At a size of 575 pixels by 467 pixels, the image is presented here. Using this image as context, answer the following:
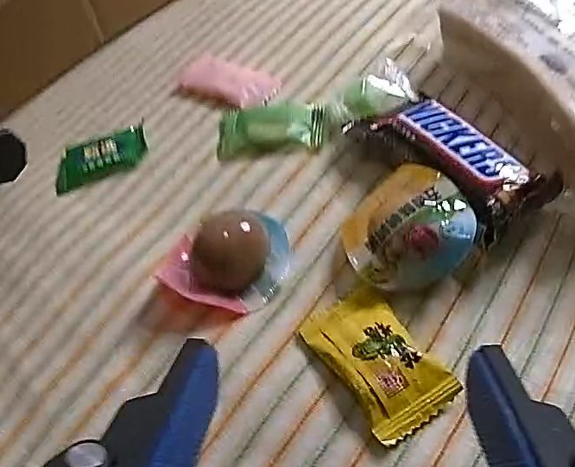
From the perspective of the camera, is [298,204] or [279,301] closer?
[279,301]

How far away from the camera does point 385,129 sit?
18.1 cm

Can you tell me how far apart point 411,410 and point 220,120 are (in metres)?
0.145

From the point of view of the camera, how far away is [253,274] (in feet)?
0.556

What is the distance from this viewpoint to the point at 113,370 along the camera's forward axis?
0.161 m

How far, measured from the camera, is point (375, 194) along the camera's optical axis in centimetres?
17.2

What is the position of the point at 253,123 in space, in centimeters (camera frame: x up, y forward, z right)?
(4.4, 21.0, -1.4)

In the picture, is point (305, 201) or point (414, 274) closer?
point (414, 274)

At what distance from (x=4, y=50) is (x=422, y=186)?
0.218m

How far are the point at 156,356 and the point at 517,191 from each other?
0.123 metres

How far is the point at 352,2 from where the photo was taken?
0.259 m

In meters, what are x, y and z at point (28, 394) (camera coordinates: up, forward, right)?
(-0.055, 0.160, -0.089)

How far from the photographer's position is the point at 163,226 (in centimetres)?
19.5

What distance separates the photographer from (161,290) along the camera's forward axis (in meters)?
0.176

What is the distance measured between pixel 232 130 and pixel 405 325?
0.108m

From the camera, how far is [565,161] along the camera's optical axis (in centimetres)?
15.5

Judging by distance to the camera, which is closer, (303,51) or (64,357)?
(64,357)

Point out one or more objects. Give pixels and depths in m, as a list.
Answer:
- yellow packet [381, 367]: 0.139 m
